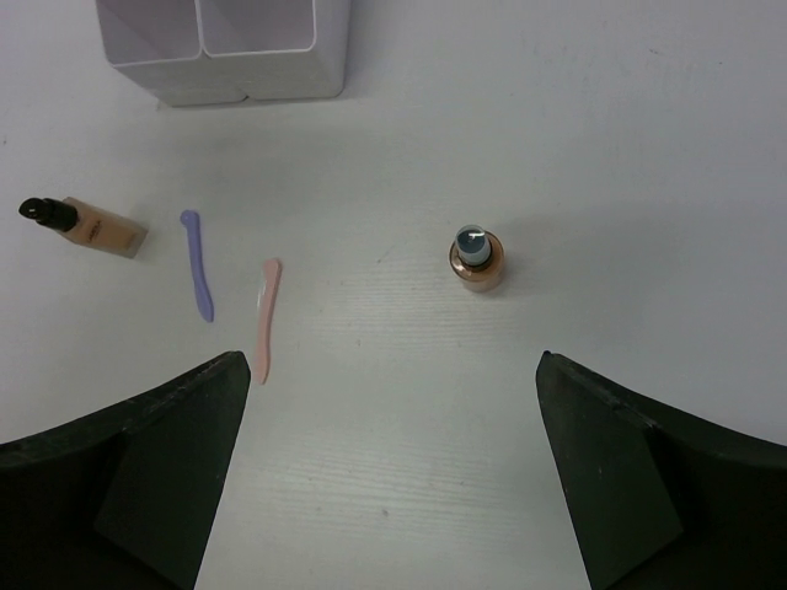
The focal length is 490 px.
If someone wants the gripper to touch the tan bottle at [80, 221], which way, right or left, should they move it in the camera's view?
left
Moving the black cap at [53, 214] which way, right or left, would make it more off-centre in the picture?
left
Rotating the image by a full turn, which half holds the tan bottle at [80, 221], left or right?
left
